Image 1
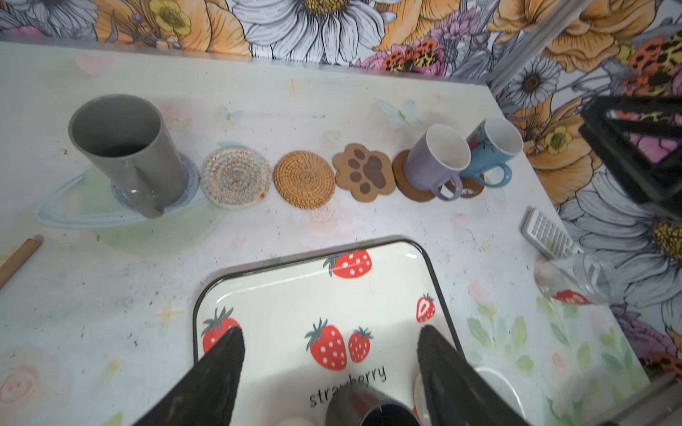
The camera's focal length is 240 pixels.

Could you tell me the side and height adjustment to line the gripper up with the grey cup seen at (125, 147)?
Left by 26.5 cm; up by 1.1 cm.
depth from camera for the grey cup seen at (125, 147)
31.2 cm.
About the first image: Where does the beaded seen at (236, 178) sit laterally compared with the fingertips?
Left by 14.9 cm.
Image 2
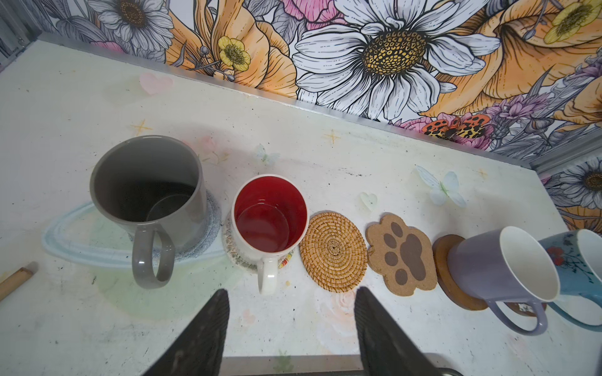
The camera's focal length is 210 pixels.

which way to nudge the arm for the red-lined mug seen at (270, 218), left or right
Left.
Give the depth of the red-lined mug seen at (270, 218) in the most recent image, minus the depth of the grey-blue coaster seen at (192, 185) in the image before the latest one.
-5.9 cm.
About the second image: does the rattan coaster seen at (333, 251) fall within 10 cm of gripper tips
No.
